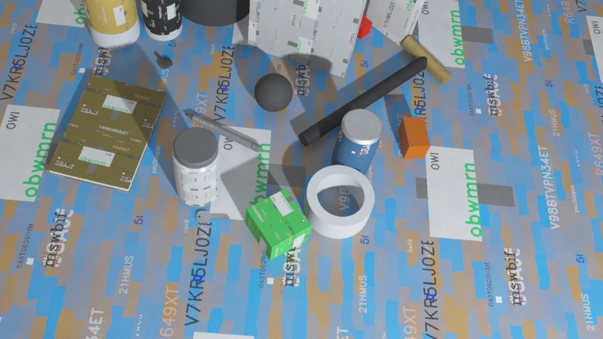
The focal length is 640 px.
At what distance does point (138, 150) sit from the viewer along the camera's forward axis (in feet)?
3.450

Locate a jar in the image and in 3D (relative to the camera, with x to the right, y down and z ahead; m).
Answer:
[196, 166], at (-0.149, -0.004, 0.914)

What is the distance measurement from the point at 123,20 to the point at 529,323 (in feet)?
2.729

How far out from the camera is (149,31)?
117.3 centimetres

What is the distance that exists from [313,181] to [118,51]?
1.459 feet

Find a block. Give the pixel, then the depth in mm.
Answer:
(413, 138), 1087 mm

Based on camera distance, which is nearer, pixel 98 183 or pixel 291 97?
pixel 98 183

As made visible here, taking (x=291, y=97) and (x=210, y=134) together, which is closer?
(x=210, y=134)

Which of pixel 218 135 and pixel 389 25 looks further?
pixel 389 25

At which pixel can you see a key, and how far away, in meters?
(163, 62), 1.156 meters

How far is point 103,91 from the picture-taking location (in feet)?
3.611

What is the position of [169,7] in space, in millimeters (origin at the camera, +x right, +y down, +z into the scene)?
(-228, -282, 1116)

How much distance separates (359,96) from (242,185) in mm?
267

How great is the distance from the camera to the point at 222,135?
3.584ft

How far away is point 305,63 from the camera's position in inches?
46.66

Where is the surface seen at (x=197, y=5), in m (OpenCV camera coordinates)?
(-0.188, -0.298, 1.166)

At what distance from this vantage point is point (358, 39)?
123.6cm

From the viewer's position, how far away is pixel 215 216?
101.9 cm

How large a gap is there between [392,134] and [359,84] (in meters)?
0.119

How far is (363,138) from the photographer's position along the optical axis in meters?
0.978
